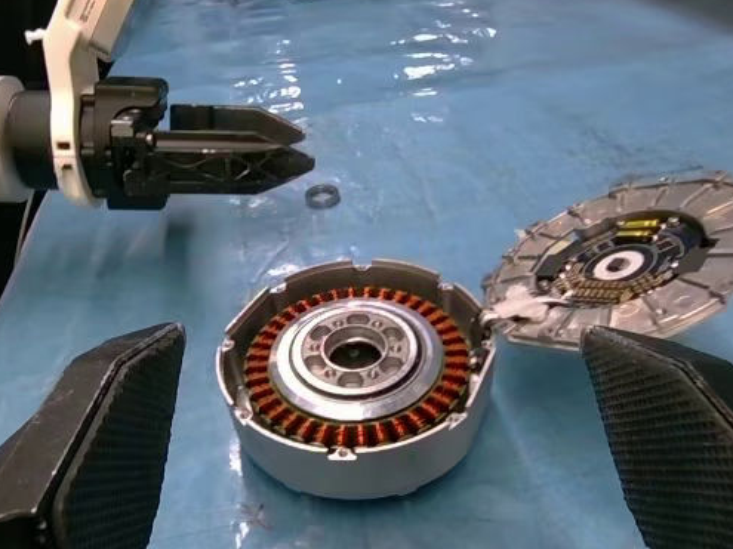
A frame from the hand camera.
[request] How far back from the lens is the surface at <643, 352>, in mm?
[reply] 88 mm
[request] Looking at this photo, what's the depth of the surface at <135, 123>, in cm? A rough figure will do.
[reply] 26 cm
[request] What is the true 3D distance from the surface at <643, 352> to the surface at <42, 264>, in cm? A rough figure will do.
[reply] 31 cm
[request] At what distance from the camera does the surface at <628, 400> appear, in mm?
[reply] 92 mm
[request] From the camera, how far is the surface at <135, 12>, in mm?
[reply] 256 mm
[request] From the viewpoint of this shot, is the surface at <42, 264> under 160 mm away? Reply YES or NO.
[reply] NO
